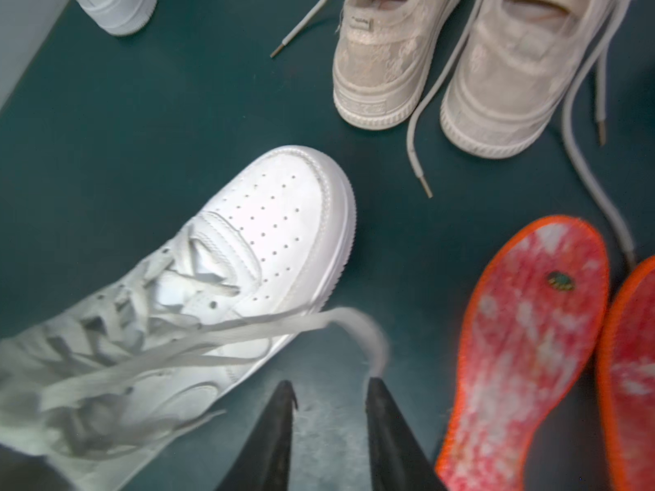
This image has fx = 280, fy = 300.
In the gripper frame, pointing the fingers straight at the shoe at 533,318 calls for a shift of 14.4 cm right and 4.3 cm down.
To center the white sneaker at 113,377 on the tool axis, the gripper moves 10.7 cm left and 2.8 cm down.
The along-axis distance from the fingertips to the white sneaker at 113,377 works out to 3.0 cm.
